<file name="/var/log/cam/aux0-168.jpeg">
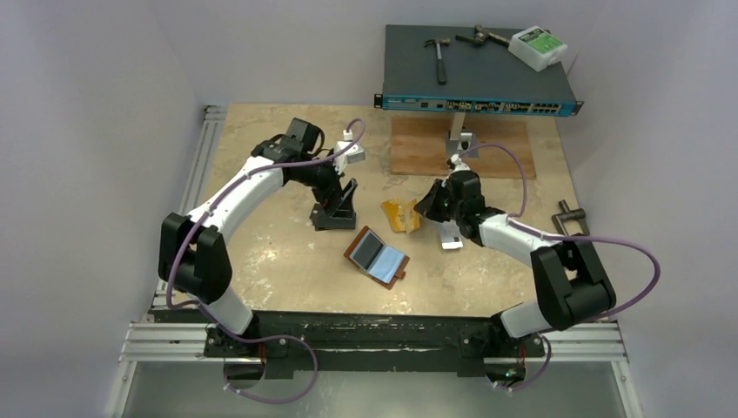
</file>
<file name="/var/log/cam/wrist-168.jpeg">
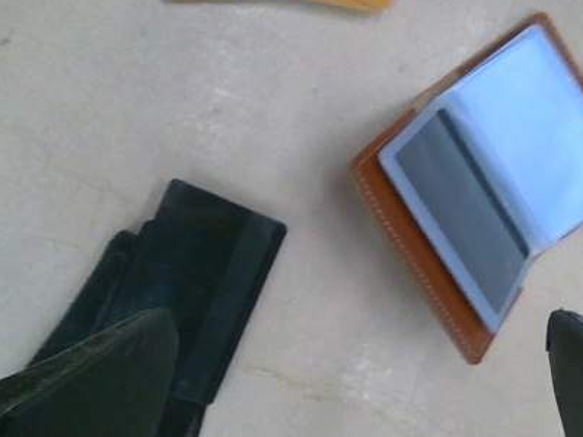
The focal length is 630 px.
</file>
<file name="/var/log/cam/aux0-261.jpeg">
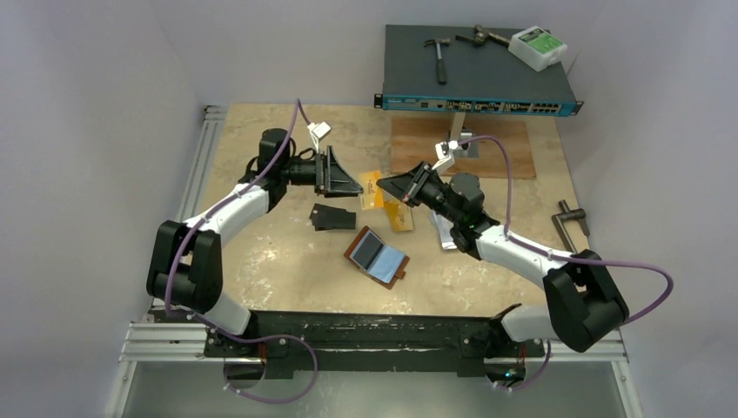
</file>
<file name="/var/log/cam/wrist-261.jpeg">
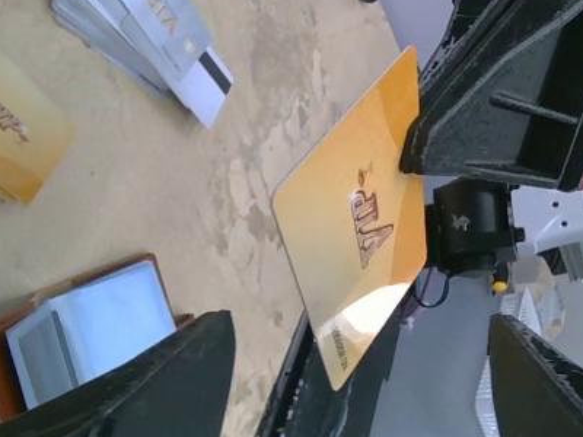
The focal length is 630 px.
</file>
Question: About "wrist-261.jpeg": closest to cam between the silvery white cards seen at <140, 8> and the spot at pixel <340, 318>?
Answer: the spot at pixel <340, 318>

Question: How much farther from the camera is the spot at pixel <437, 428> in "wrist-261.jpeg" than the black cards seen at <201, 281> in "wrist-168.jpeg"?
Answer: 41.6 centimetres

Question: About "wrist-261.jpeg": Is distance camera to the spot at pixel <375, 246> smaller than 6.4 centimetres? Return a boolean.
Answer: false

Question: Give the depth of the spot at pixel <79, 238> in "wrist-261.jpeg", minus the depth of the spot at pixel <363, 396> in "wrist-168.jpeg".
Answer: 5.0 centimetres

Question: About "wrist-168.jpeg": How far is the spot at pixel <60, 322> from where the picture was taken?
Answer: 27.1 centimetres

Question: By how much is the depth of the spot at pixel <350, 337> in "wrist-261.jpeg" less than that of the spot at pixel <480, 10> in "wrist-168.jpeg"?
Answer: 13.8 centimetres

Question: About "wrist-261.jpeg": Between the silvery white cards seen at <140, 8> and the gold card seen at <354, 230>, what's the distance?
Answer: 29.6 centimetres

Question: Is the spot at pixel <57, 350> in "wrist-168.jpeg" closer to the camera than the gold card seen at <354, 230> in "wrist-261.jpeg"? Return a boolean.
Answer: false

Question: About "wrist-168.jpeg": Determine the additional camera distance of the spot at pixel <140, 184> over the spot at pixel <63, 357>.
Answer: 16.6 centimetres

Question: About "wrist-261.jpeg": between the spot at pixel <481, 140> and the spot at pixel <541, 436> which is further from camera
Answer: the spot at pixel <481, 140>

